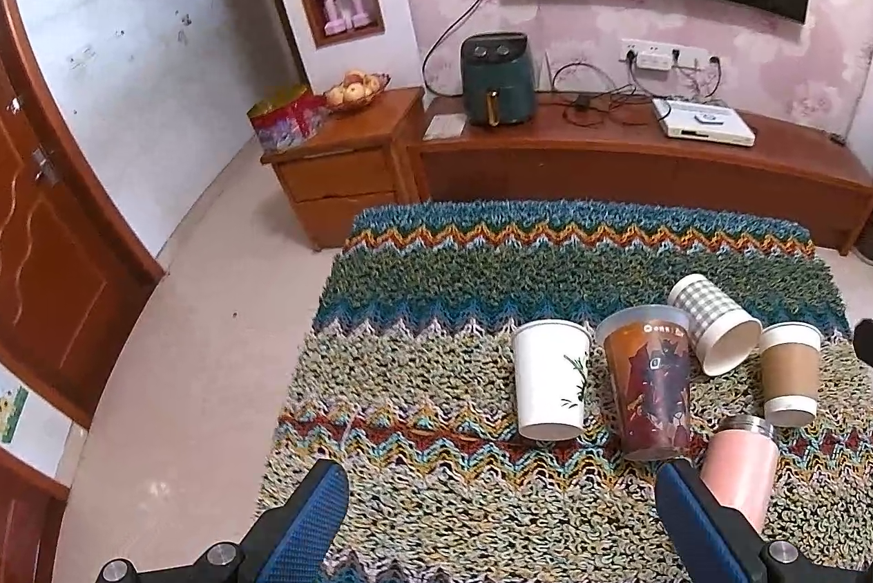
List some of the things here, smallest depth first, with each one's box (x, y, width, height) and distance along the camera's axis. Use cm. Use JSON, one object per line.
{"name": "pink thermos bottle", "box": [700, 414, 79, 119], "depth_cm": 27.3}
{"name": "brown and white cup", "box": [759, 322, 62, 105], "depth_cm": 32.0}
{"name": "brown patterned plastic cup", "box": [595, 305, 97, 156], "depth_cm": 32.2}
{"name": "white paper cup", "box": [512, 320, 79, 121], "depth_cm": 33.7}
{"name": "checkered paper cup", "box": [668, 274, 94, 102], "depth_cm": 33.9}
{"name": "green air fryer", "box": [461, 33, 76, 94], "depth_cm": 106.6}
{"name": "fruit bowl", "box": [325, 71, 65, 43], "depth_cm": 118.6}

